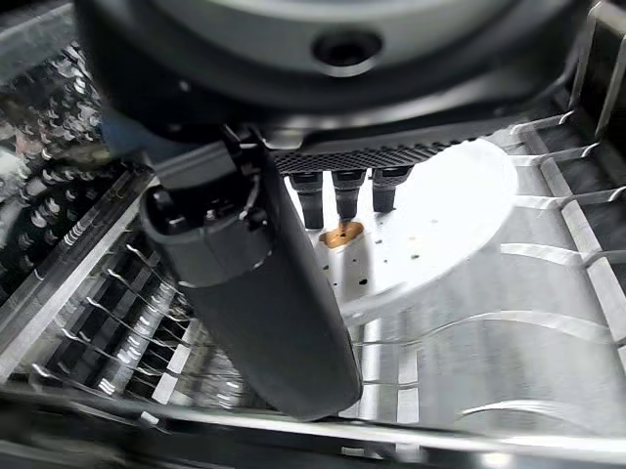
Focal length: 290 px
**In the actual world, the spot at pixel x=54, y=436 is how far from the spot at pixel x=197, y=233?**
17 cm

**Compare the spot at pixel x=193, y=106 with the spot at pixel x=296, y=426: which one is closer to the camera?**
the spot at pixel x=193, y=106

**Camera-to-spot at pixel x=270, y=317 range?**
7 cm

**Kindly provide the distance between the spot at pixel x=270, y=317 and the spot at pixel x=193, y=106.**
5 cm

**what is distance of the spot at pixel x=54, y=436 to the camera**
14 cm

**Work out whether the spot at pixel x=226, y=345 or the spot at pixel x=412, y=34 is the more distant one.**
the spot at pixel x=226, y=345

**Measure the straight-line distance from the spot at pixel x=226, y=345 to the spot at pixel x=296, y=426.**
8 cm

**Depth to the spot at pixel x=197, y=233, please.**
6 cm

